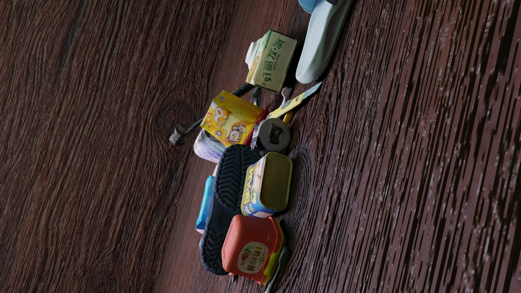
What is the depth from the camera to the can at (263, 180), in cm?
63.4
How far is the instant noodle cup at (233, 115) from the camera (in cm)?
82.5
